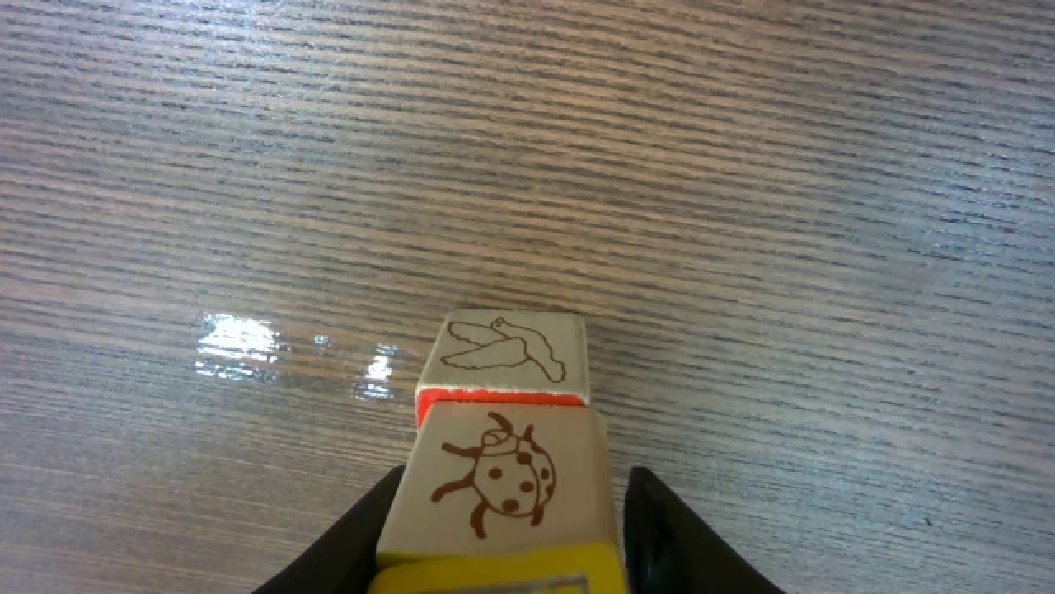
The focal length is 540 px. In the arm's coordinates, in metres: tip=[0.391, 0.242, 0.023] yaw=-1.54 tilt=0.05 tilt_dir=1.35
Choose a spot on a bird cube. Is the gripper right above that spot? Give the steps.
Bird cube: at (506, 357)
Where the gripper would land: (529, 388)
Gap right in the image: about -0.003 m
Gap up in the image: about 0.020 m
Image right, in the arm's axes = (cos(yaw), sin(yaw)) = (cos(-1.54), sin(-1.54)) = (0.031, -1.000)
Image up, in the arm's axes = (-sin(yaw), cos(yaw)) = (1.000, 0.031)
Move = gap right * image right + gap up * image up = -0.003 * (0.031, -1.000) + 0.020 * (1.000, 0.031) = (0.020, 0.004) m
Goal = tip + move = (0.391, 0.242) + (0.020, 0.004) = (0.411, 0.246) m
Distance to move = sqrt(0.020^2 + 0.004^2) = 0.02040 m
Lined up (within 0.02 m)? 0.02040 >= 0.02, so no
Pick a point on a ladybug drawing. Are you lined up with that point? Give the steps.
Ladybug drawing: at (511, 477)
Where the gripper would land: (529, 388)
Gap right in the image: about -0.001 m
Gap up in the image: about 0.015 m (measured parallel to the ground, though from here the point appears below the landing spot)
Image right, in the arm's axes = (cos(yaw), sin(yaw)) = (cos(-1.54), sin(-1.54)) = (0.031, -1.000)
Image up, in the arm's axes = (-sin(yaw), cos(yaw)) = (1.000, 0.031)
Move = gap right * image right + gap up * image up = -0.001 * (0.031, -1.000) + 0.015 * (1.000, 0.031) = (0.015, 0.001) m
Goal = tip + move = (0.391, 0.242) + (0.015, 0.001) = (0.406, 0.243) m
Distance to move = sqrt(0.015^2 + 0.001^2) = 0.015 m
Lined up (within 0.02 m)? 0.015 < 0.02, so yes
